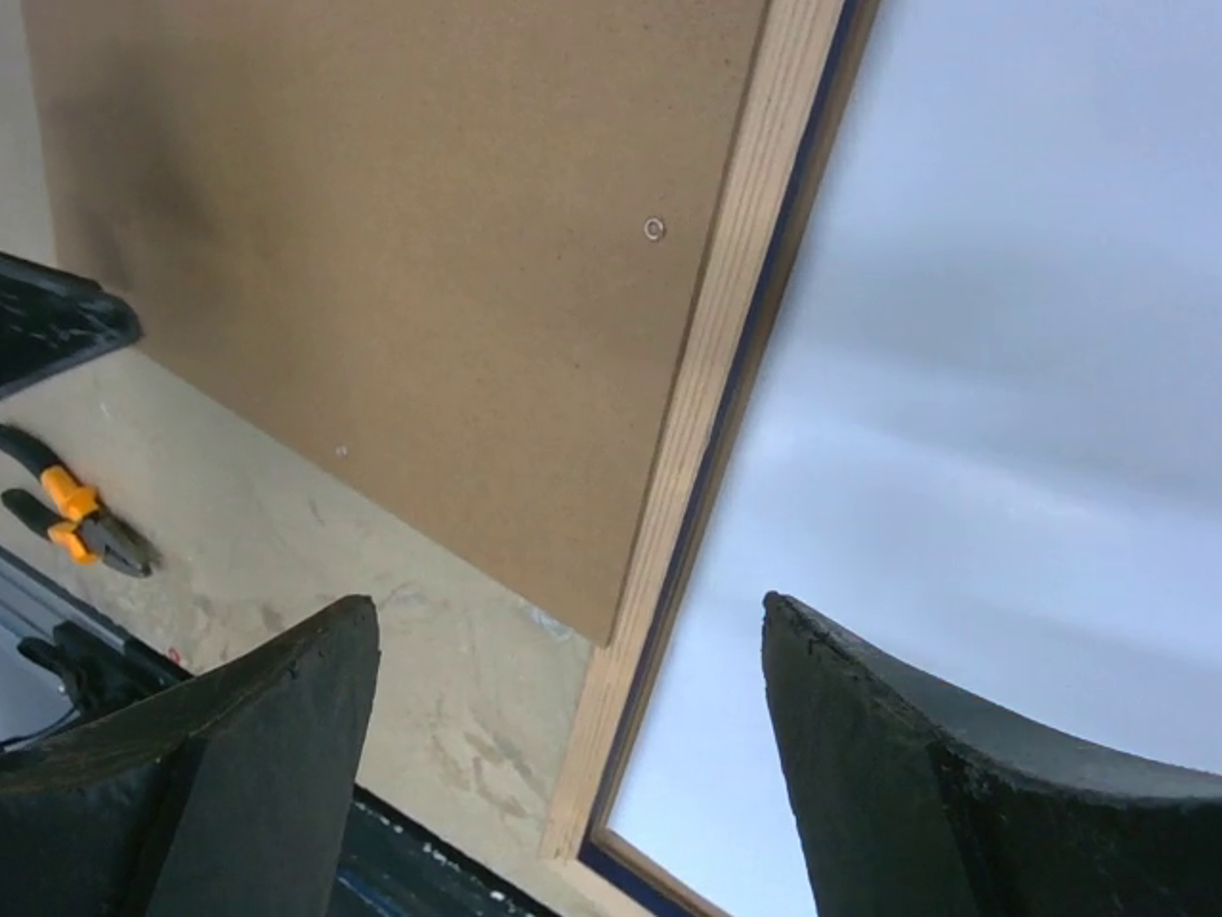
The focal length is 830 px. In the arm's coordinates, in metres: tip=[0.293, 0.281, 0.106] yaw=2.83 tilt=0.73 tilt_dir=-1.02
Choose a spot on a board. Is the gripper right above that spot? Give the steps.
Board: pixel (367, 180)
Spot straight below the gripper: (755, 474)
Error right in the image: about -0.125 m
Error up in the image: about 0.070 m
Image right, in the arm's axes = (cos(yaw), sin(yaw)) = (cos(2.83), sin(2.83)) = (-0.952, 0.307)
Image up, in the arm's axes = (-sin(yaw), cos(yaw)) = (-0.307, -0.952)
Move = error right * image right + error up * image up = -0.125 * (-0.952, 0.307) + 0.070 * (-0.307, -0.952) = (0.098, -0.105) m
Goal = tip + move = (0.293, 0.281) + (0.098, -0.105) = (0.391, 0.176) m
Distance to move = sqrt(0.098^2 + (-0.105)^2) = 0.144 m
Lined up (within 0.02 m)? 0.144 >= 0.02, so no
